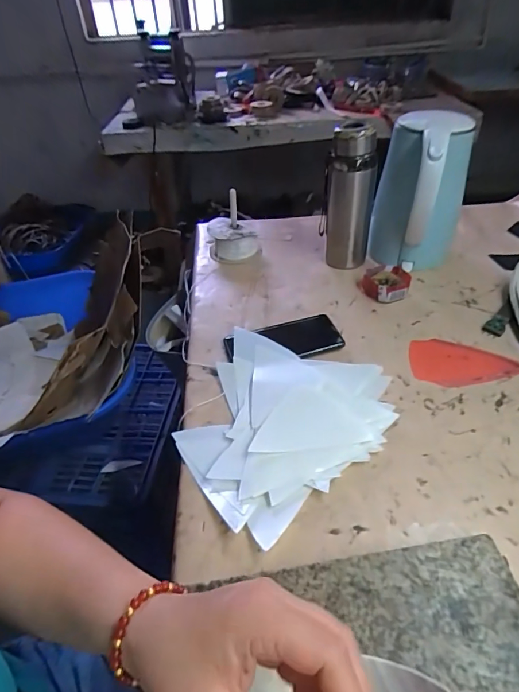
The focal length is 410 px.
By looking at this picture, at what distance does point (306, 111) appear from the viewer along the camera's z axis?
6.034 ft

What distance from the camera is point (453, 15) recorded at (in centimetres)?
179.8

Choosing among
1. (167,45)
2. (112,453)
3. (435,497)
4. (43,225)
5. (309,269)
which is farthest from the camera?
(43,225)

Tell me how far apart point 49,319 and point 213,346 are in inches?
28.27

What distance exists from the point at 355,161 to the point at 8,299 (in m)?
0.96

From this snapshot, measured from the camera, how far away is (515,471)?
44.0 centimetres

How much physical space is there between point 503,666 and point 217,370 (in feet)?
1.34

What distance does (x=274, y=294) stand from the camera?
0.72m

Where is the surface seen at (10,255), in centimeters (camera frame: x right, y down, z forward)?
(-134.9, -48.9, 223.8)

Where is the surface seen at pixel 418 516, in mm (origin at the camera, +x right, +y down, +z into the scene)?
(158, 169, 410)

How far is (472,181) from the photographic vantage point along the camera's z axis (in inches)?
89.74

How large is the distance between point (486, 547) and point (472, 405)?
0.19 metres

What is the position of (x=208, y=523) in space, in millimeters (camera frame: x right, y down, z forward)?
(-51, 177, 413)

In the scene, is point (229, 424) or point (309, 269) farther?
point (309, 269)

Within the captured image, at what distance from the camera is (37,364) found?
101.0 cm

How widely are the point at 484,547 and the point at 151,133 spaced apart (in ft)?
6.47

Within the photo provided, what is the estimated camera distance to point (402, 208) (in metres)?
0.70

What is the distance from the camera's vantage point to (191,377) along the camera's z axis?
1.870 feet

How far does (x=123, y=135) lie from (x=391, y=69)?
1.24m

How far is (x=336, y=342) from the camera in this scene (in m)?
0.59

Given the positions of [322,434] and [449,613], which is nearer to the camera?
[449,613]

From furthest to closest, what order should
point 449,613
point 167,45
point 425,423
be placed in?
point 167,45, point 425,423, point 449,613
